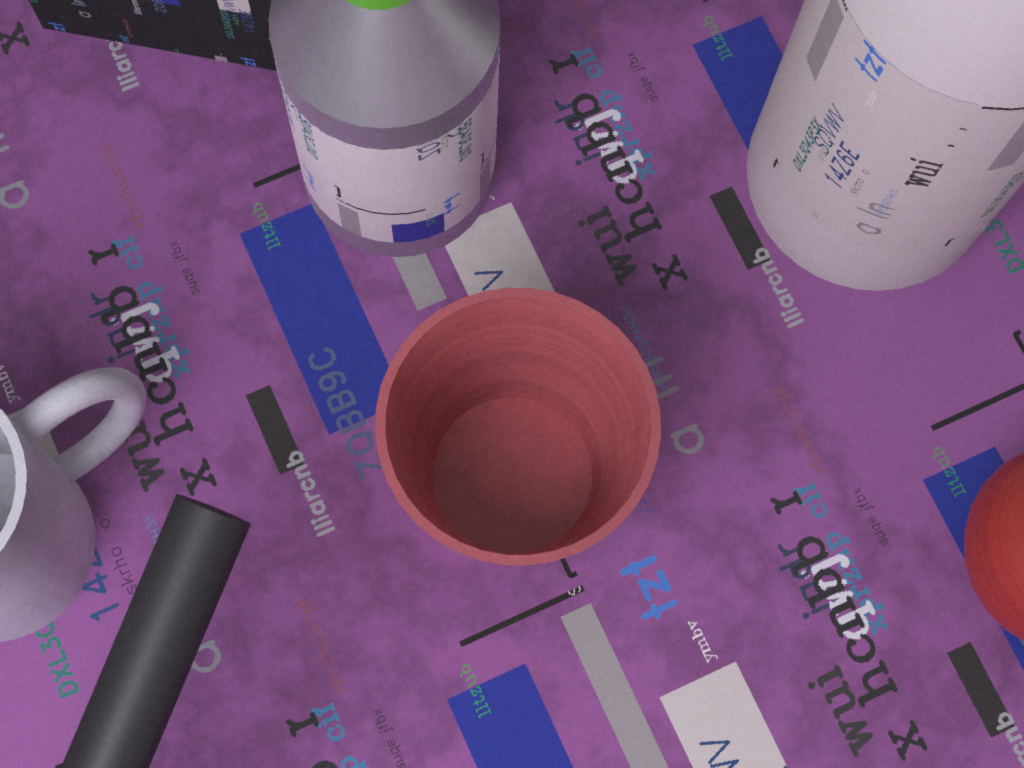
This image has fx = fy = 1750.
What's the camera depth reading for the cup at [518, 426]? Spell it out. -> Fifty-nine centimetres.
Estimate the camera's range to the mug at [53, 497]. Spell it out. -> Fifty-three centimetres.
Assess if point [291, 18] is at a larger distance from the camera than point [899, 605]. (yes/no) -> No.
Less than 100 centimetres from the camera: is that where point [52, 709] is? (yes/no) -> Yes.
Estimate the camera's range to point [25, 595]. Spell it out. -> Fifty-three centimetres.
